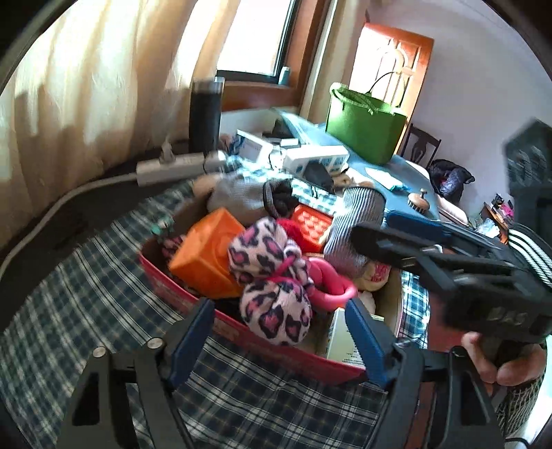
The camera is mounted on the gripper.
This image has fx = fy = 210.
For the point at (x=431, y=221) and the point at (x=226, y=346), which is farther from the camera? My answer is the point at (x=226, y=346).
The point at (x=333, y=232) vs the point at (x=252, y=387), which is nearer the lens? Closer: the point at (x=252, y=387)
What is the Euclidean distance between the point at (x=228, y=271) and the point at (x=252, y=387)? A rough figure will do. About 11 centimeters, straight-line.
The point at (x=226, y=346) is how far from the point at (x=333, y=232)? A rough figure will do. Somewhere around 15 centimeters.
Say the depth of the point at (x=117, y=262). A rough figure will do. Around 21 centimeters.
